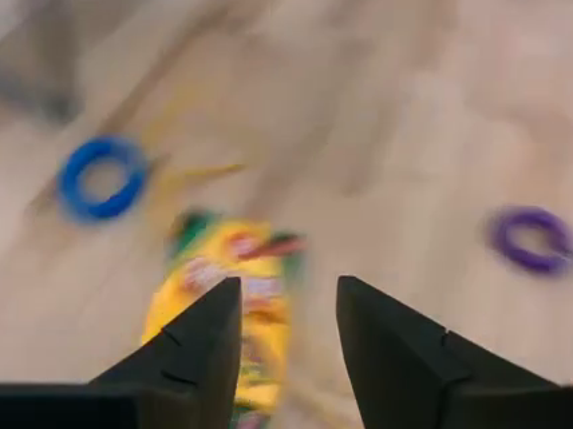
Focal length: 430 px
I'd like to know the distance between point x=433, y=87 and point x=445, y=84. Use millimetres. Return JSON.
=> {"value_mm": 13}
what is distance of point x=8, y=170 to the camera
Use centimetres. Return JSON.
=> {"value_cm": 24.6}
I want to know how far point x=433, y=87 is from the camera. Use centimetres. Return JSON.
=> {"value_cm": 37.0}
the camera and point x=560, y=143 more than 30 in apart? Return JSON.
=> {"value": false}
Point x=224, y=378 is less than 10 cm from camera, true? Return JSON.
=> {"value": true}
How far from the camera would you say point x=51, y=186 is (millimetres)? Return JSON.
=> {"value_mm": 247}
